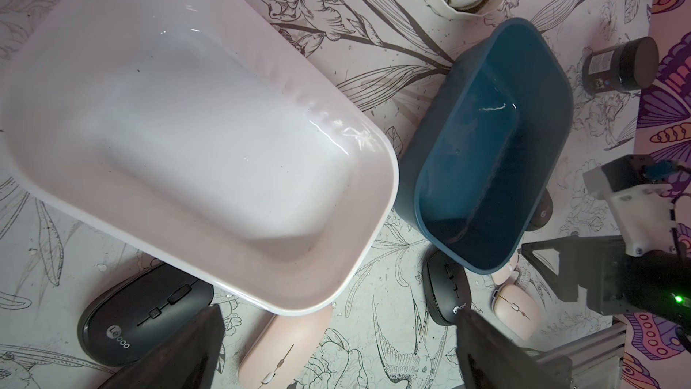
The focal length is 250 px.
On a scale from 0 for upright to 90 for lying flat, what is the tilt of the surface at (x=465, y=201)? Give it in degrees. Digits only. 88
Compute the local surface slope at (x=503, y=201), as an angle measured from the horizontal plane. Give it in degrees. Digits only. 83
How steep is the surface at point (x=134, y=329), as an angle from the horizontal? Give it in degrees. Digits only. 5
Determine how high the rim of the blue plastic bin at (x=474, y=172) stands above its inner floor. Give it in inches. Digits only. 2.4
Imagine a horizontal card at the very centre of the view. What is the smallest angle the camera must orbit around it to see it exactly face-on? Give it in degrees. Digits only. 23
